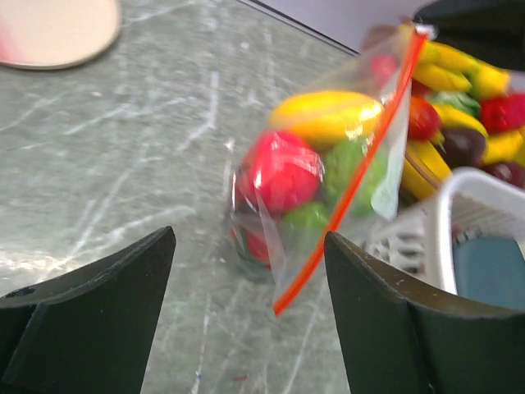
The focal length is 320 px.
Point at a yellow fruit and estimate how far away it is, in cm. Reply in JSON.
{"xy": [329, 116], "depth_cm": 27.3}
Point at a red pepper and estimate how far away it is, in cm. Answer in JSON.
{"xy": [502, 114], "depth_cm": 53.1}
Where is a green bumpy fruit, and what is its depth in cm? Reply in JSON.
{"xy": [341, 162], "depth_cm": 27.1}
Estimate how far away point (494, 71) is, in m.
0.530
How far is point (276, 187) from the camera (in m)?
0.272
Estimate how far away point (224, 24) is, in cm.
52.9
